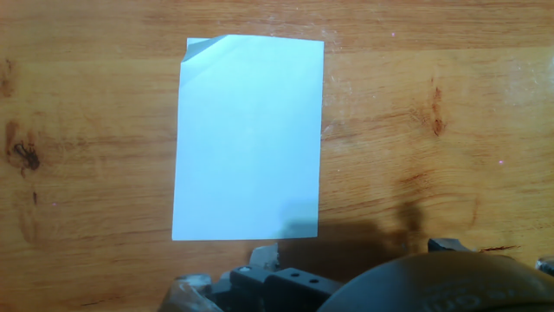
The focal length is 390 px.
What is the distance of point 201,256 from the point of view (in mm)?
426

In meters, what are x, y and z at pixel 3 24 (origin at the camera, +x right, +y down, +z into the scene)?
(-0.302, -0.145, 0.423)

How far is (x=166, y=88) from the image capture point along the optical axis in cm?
42.4

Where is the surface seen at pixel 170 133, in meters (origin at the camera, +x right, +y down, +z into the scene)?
(-0.122, -0.028, 0.425)

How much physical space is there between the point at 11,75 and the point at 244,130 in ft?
0.85

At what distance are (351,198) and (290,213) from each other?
69 mm

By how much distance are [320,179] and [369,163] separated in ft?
0.18

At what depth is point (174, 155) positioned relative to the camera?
1.398 feet

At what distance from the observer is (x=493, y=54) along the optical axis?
42.2 cm

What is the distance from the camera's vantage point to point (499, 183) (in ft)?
1.40

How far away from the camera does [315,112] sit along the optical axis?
423mm

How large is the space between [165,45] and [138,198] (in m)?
0.17

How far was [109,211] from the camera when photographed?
0.43m

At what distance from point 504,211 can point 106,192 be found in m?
0.43

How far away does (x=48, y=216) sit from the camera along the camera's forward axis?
16.80 inches

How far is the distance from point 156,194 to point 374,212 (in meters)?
0.24

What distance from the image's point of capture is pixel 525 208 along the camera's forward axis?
1.399 feet

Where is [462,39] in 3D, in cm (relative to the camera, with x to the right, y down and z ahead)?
(19.3, -12.8, 42.2)
